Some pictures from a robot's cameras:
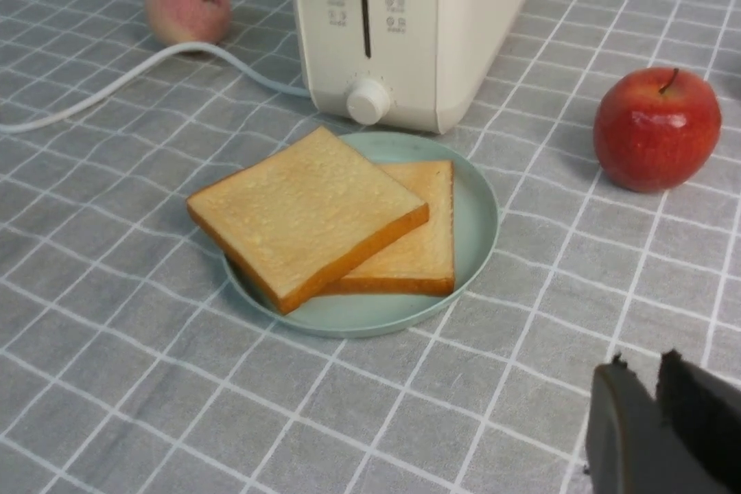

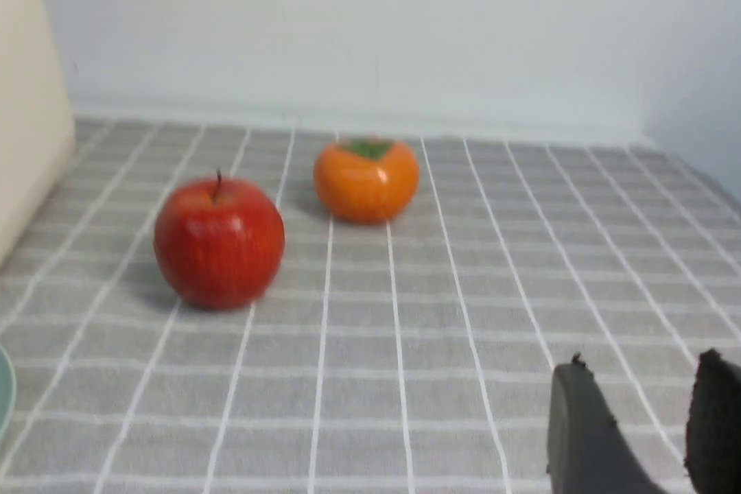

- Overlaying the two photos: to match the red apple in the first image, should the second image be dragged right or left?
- right
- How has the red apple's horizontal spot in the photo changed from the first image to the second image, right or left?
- left
